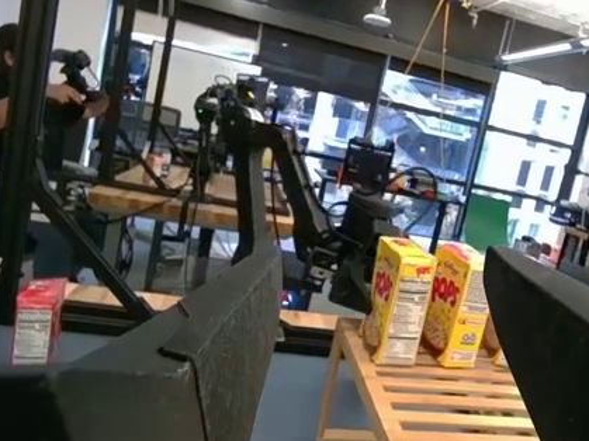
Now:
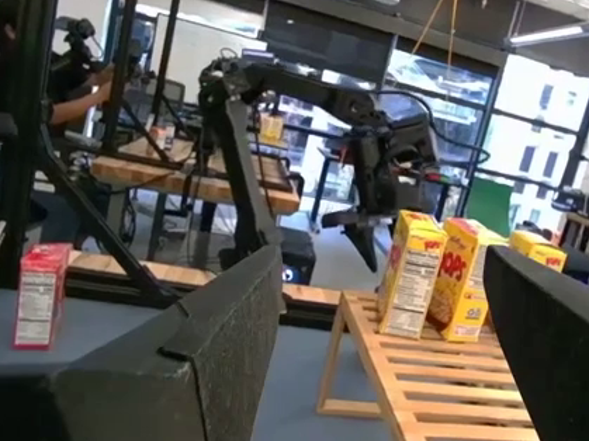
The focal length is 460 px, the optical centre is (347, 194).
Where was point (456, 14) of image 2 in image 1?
[447, 34]
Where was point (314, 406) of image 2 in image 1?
[313, 436]
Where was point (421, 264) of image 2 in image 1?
[414, 291]
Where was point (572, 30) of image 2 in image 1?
[562, 46]
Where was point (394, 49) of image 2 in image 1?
[387, 70]
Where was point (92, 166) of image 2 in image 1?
[88, 195]
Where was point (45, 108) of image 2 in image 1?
[41, 144]
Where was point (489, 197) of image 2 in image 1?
[487, 213]
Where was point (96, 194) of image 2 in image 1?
[92, 223]
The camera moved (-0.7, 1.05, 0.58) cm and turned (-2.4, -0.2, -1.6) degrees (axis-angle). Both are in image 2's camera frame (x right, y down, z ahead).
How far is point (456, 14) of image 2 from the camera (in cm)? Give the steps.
Match in image 1: (447, 34)
Lens distortion: small
With the camera's turn undone = (447, 34) rotated by (2.4, 0.2, 1.6) degrees = (455, 15)
Shift in x = 455 - 456 = -1 px, too small to triangulate
Estimated depth ≈ 449.7 cm
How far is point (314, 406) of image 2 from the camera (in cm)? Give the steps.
Match in image 1: (313, 436)
Lens distortion: small
With the camera's turn undone = (313, 436) rotated by (2.4, 0.2, 1.6) degrees = (309, 411)
Shift in x = 309 - 314 = -5 px, too small to triangulate
Estimated depth ≈ 60.9 cm
